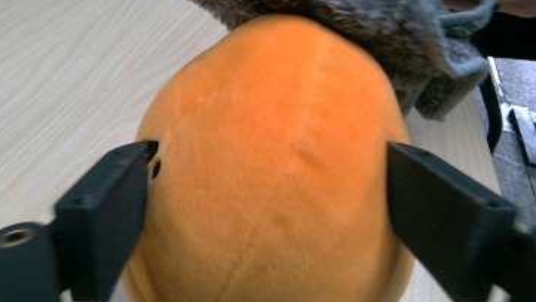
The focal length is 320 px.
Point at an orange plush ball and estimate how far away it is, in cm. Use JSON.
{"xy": [269, 243], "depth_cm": 7.3}
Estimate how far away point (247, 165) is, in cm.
7.7
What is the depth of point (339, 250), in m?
0.08
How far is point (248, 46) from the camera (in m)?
0.09
